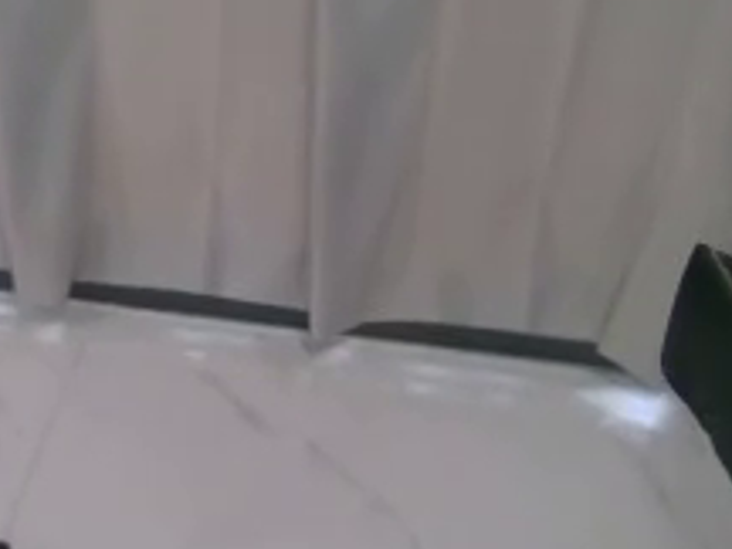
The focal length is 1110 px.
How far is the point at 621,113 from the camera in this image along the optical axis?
1.394 meters

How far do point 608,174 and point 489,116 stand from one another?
164mm

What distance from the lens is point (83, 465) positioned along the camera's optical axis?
121.2cm

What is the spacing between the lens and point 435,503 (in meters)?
1.265

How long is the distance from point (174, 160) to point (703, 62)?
0.635 meters

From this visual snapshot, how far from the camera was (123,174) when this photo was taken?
142.1 cm

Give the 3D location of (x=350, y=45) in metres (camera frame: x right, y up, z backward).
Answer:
(-0.022, 0.268, -1.326)

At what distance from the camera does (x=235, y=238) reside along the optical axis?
1.463 metres

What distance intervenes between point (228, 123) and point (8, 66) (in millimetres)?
282

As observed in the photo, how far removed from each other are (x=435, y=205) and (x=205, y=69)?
0.340 m

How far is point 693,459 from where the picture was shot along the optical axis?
1405mm

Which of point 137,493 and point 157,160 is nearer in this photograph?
point 137,493

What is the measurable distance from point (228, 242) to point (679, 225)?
554 mm

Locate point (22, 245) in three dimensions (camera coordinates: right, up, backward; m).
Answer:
(-0.448, 0.038, -1.391)

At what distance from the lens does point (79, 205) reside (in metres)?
1.416

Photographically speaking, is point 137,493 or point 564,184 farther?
point 564,184

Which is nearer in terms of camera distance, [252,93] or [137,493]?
[137,493]

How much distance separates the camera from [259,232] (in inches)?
57.30

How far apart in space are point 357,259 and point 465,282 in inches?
6.05

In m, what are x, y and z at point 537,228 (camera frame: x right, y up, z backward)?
(0.210, 0.056, -1.465)

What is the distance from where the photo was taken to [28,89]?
132.1 centimetres
